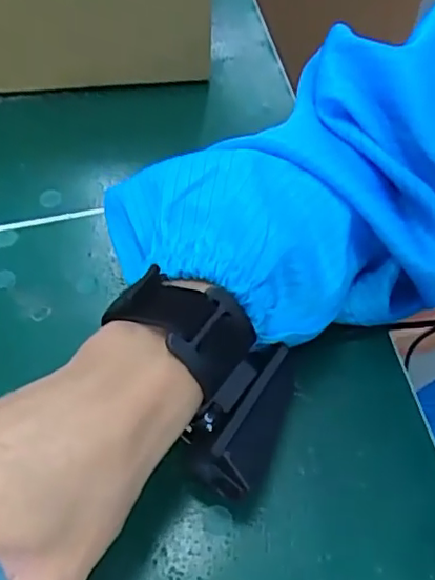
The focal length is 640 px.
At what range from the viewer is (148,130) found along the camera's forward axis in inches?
17.22

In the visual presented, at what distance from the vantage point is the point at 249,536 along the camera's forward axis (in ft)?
0.93

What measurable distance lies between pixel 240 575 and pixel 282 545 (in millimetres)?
23

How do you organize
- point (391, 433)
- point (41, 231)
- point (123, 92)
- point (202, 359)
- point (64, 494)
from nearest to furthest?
point (64, 494), point (202, 359), point (391, 433), point (41, 231), point (123, 92)

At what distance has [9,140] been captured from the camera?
1.342ft

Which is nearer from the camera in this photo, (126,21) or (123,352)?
(123,352)

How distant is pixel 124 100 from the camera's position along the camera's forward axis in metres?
0.43

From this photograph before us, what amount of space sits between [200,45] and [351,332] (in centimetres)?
20.3

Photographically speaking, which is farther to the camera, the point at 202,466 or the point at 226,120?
the point at 226,120

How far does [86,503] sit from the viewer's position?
206mm

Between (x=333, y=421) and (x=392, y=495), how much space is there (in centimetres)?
4.3

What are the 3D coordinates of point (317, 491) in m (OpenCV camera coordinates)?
(0.046, 0.094, 0.295)

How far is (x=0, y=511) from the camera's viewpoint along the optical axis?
0.19 meters

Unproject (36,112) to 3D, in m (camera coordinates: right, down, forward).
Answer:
(-0.120, -0.116, 0.421)

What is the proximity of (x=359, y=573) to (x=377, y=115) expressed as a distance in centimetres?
19.8

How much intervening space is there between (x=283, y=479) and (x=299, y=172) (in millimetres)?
139

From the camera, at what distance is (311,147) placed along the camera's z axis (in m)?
0.28

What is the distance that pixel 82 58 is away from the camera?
416 mm

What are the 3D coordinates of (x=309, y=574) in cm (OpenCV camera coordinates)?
(4.0, 12.4, 27.4)

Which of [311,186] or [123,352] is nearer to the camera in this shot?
[123,352]

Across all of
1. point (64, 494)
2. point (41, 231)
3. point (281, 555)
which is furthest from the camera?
point (41, 231)

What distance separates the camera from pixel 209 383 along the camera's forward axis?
24.6 centimetres

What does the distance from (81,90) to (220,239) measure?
22.3 centimetres
